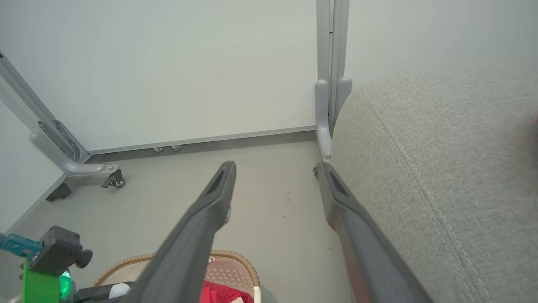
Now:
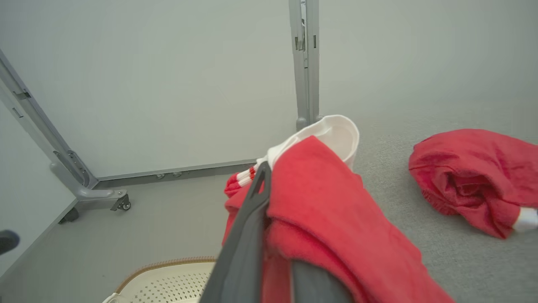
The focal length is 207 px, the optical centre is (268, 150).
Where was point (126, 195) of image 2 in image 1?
[118, 170]
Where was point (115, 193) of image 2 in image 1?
[106, 168]
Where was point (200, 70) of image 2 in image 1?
[196, 16]
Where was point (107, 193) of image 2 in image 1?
[97, 168]
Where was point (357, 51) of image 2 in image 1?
out of view
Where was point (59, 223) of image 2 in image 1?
[48, 200]
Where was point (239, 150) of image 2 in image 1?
[245, 121]
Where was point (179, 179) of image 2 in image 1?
[178, 154]
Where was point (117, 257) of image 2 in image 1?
[108, 240]
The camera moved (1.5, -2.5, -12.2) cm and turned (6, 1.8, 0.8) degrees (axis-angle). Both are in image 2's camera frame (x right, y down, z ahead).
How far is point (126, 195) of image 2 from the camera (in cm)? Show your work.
Same point in image 1: (118, 170)
Lens distortion: small
Corrected for the turn = (118, 170) rotated by (-6, -1.8, -0.8) degrees = (106, 195)
Disparity in x = 106 − 126 = -20 px
Pixels from centre = 106 − 268 = -162 px
Depth = (focal length × move right − pixels from centre × move ahead) ÷ disparity = (207 × 1.5 − (-162) × (-12.2)) ÷ (-20) = (310.5 − 1976.4) ÷ (-20) = -1665.9 ÷ (-20) = 83.3 cm
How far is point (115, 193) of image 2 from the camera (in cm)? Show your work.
Same point in image 1: (106, 168)
Lens distortion: small
Corrected for the turn = (106, 168) rotated by (-6, -1.8, -0.8) degrees = (93, 193)
Disparity in x = 93 − 115 = -22 px
Pixels from centre = 93 − 268 = -175 px
Depth = (focal length × move right − pixels from centre × move ahead) ÷ disparity = (207 × 1.5 − (-175) × (-12.2)) ÷ (-22) = (310.5 − 2135) ÷ (-22) = -1824.5 ÷ (-22) = 82.9 cm
